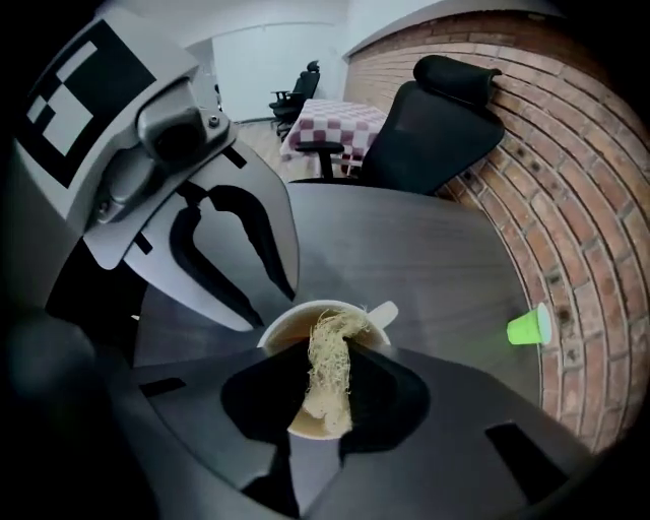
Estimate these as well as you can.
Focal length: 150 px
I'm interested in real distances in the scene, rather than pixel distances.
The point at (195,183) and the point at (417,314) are 11 inches apart.
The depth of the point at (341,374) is 3 inches.
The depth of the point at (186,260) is 3 inches.
